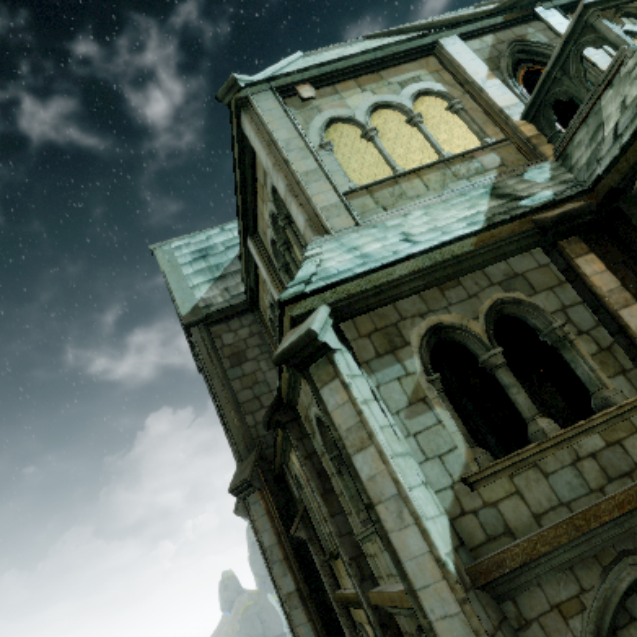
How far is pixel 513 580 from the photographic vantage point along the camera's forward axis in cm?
573

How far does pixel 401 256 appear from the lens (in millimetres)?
7170

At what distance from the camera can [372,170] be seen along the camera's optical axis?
2146 centimetres

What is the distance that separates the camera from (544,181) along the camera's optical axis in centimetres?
896

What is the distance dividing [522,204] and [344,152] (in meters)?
12.2

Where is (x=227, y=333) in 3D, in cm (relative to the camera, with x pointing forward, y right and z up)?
(1775, -321, -47)

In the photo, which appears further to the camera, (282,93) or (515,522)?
(282,93)

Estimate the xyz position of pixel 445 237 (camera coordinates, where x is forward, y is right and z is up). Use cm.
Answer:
(749, 172, 115)

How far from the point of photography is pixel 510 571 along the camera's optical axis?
5.62 metres

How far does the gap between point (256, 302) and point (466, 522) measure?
1233cm

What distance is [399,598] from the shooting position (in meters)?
6.51

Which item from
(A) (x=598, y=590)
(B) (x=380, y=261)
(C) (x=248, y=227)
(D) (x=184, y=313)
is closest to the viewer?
(A) (x=598, y=590)

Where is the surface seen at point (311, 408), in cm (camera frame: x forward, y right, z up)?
(857, -15, -144)

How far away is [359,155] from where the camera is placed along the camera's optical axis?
23020 millimetres

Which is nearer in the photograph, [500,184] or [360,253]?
[360,253]

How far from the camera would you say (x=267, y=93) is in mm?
10338

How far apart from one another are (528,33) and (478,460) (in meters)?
10.0

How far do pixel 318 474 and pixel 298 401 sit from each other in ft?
4.26

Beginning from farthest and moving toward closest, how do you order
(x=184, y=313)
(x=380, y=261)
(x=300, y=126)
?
(x=184, y=313) → (x=300, y=126) → (x=380, y=261)

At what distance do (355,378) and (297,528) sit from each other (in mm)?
8274

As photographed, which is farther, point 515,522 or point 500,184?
point 500,184

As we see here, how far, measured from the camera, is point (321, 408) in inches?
252

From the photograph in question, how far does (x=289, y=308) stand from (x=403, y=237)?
241 cm
